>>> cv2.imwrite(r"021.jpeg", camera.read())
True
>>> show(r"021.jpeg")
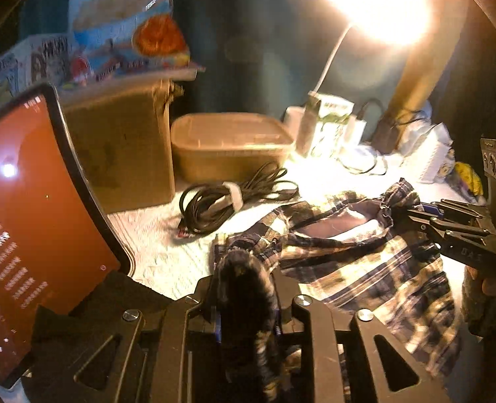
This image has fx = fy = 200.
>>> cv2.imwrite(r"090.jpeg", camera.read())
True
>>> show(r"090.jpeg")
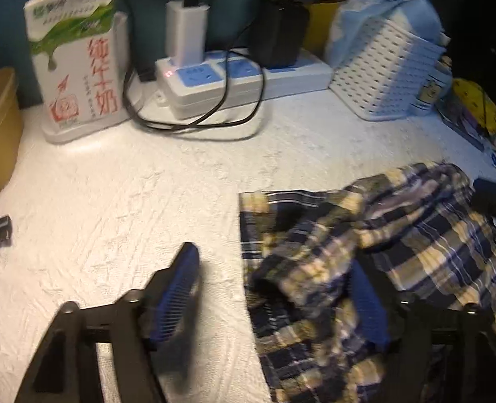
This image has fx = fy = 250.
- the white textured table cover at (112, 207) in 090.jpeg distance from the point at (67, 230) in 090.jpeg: 3.5 cm
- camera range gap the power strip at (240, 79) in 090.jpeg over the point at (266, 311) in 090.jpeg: 8.0 cm
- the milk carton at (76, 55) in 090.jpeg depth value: 11.1 cm
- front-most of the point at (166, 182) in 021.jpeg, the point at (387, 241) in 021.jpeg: the point at (387, 241) in 021.jpeg
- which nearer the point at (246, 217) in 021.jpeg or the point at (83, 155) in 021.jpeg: the point at (83, 155) in 021.jpeg
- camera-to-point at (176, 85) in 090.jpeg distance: 17.6 cm
